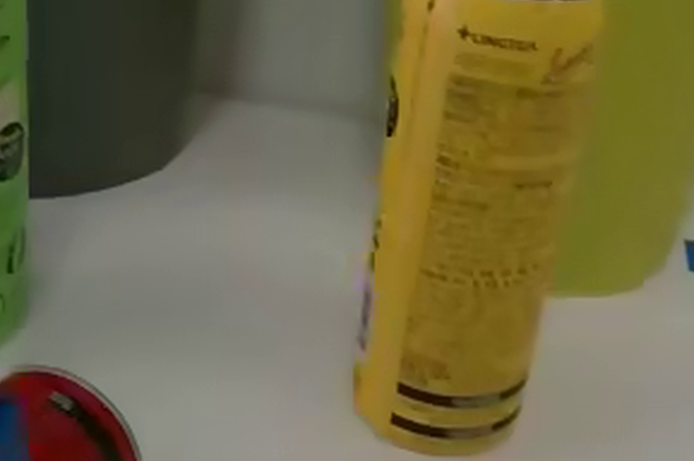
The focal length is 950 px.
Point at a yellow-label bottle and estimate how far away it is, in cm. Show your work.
Position in the image: (493, 75)
Edges: (386, 126), (576, 156)
Size in the image = √((576 − 386)² + (156 − 126)²) = 192 px
Physical size ≈ 5.9 cm
Depth = focal length × physical size / size in the image = 950 × 5.9 / 192 = 29.2 cm
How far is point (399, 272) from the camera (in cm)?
30.1
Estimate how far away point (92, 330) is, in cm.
36.8
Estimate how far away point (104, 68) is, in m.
0.449
